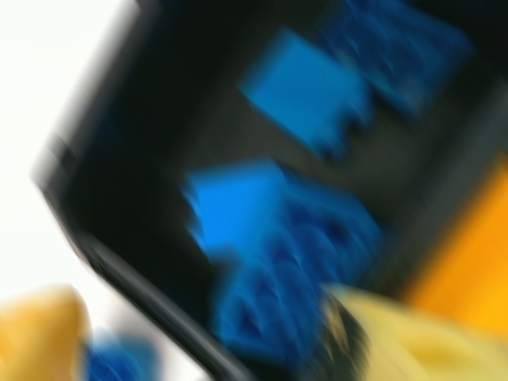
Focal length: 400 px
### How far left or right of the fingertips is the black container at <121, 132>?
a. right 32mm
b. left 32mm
b

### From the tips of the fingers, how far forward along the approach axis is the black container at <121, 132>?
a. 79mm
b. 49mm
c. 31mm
a

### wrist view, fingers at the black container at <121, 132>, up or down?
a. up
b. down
a

